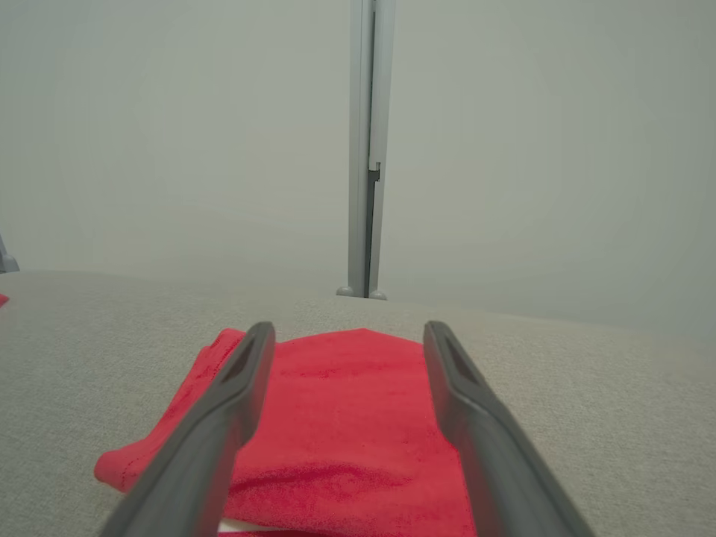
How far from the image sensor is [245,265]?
830 mm

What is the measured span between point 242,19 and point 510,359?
0.698 metres

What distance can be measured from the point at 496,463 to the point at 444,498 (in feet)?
0.404

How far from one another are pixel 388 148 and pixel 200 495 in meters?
0.680

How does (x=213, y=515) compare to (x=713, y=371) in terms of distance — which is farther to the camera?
(x=713, y=371)

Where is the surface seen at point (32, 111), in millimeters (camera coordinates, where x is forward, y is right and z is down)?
(788, -719, -349)

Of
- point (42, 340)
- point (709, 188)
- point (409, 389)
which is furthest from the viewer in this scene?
point (709, 188)

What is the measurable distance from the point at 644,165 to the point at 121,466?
2.527 ft

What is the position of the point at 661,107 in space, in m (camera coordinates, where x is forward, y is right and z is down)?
(0.580, 0.460, -0.244)

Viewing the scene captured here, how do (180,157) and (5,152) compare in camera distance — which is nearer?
(180,157)

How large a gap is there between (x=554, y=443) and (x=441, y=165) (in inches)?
20.72

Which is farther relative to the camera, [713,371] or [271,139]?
[271,139]

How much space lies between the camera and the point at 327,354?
25.3 cm

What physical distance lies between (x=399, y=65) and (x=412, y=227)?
0.273 metres

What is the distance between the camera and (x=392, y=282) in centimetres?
77.1

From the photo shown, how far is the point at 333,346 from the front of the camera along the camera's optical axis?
0.260 meters

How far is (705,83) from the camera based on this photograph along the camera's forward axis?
21.96 inches

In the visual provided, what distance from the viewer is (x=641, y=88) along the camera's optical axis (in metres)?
0.577

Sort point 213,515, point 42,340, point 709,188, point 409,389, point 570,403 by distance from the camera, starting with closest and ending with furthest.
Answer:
point 213,515
point 409,389
point 570,403
point 42,340
point 709,188

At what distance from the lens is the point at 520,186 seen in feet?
2.165

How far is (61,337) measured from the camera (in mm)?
336

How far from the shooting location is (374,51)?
649 mm

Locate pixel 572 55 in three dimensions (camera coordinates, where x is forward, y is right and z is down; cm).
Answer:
(58.3, 32.2, -32.0)
